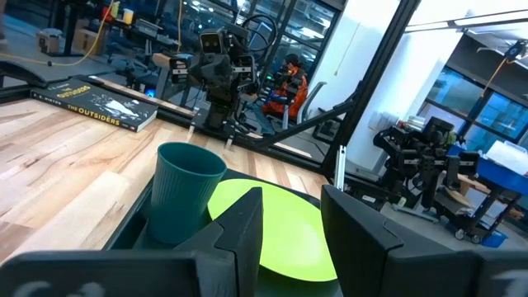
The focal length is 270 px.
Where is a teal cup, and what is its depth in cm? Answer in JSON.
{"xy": [186, 177], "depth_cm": 27.6}
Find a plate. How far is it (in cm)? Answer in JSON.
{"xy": [295, 254], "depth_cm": 39.7}
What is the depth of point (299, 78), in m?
3.13
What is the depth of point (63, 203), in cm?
32.0
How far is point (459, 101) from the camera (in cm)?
445.0
